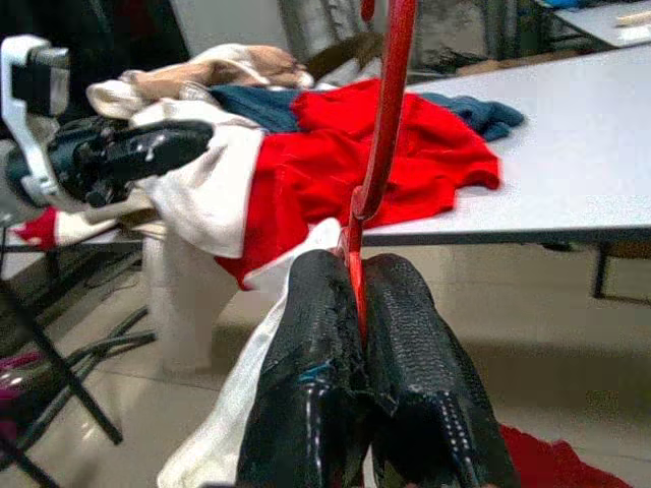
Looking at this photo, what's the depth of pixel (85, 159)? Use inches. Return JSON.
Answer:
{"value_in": 11.5}
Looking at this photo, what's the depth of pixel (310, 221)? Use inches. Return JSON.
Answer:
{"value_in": 18.3}
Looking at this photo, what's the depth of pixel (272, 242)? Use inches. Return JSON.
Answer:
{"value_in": 17.9}
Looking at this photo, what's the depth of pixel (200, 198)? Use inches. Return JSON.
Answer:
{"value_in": 17.5}
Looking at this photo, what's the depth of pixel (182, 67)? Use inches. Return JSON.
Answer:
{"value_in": 22.8}
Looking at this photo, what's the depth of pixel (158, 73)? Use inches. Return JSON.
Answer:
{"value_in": 22.1}
